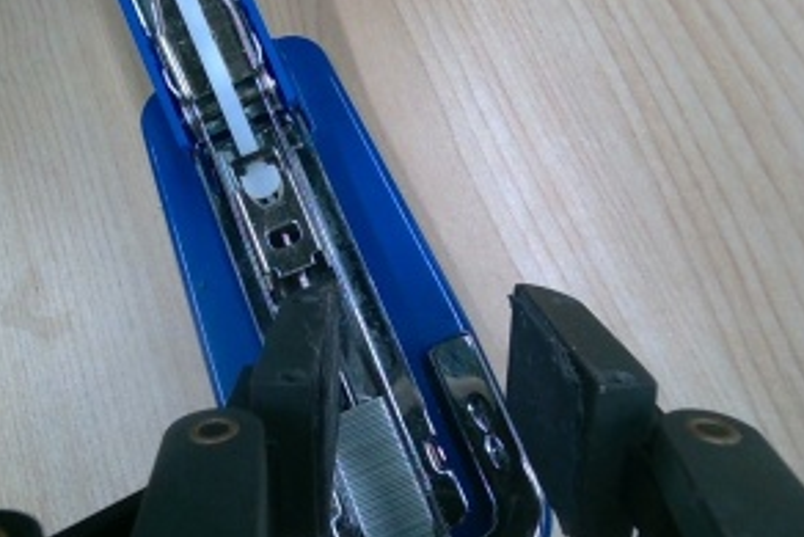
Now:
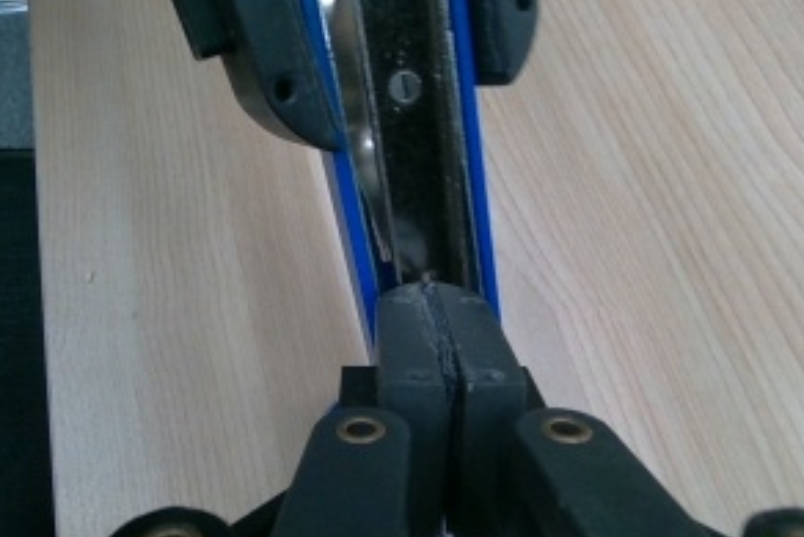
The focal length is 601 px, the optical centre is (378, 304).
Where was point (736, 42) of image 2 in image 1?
out of view
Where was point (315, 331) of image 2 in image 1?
hidden
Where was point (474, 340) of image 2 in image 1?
on the gripper
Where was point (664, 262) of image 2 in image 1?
out of view
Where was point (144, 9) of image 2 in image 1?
out of view
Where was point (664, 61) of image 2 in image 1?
out of view
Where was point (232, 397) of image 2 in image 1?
[68, 122]
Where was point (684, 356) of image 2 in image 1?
[537, 10]
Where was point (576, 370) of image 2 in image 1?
[416, 42]
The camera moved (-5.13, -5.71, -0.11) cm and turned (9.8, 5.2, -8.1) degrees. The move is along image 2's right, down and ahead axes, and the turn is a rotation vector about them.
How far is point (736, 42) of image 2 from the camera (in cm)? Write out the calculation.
Same point in image 1: out of view, so can't triangulate
Depth by eye: about 21.7 cm
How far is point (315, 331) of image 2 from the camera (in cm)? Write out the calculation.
Same point in image 1: hidden, so can't triangulate
Depth by eye: about 16.4 cm
